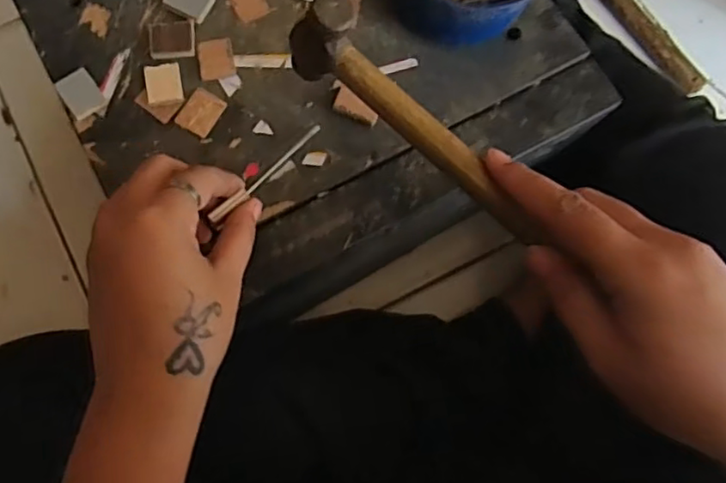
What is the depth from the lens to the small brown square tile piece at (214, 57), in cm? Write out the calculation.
Opposite edges: (212, 39), (219, 81)
Actual span parallel to the image plane ≈ 2.4 cm
Span in pixels = √((219 - 212)² + (81 - 39)²) = 43 px
Focal length ≈ 620 px
Distance = focal length × actual span / span in pixels = 620 × 2.4 / 43 = 34.6 cm
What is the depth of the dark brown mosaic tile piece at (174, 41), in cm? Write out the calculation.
Opposite edges: (148, 41), (195, 41)
Actual span parallel to the image plane ≈ 2.7 cm
Span in pixels = 195 - 148 = 47 px
Distance = focal length × actual span / span in pixels = 620 × 2.7 / 47 = 35.6 cm
